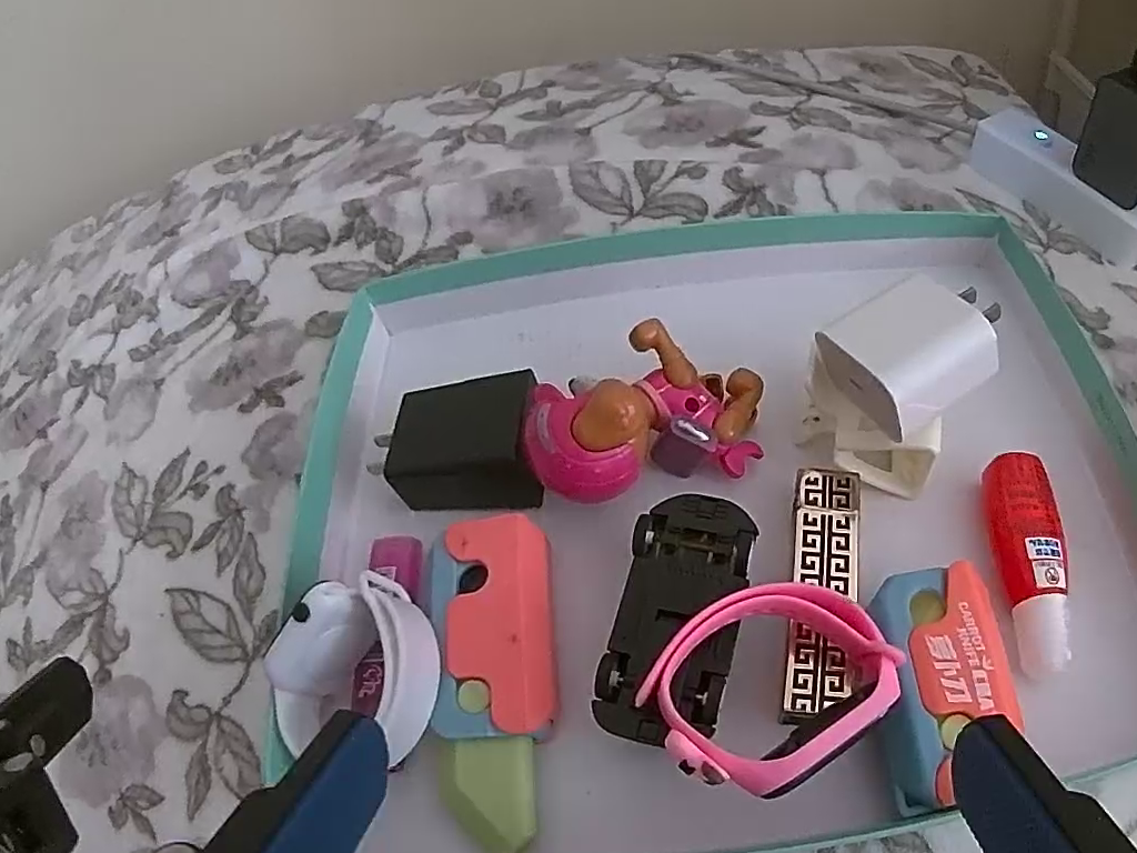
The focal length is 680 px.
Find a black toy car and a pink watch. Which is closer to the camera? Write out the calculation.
Black toy car: pixel (692, 542), depth ~ 19.7 cm
Pink watch: pixel (821, 739), depth ~ 15.5 cm
Depths: 15.5 < 19.7
Closer to the camera: pink watch
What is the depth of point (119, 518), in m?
0.258
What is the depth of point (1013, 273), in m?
0.261
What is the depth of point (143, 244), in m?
0.392
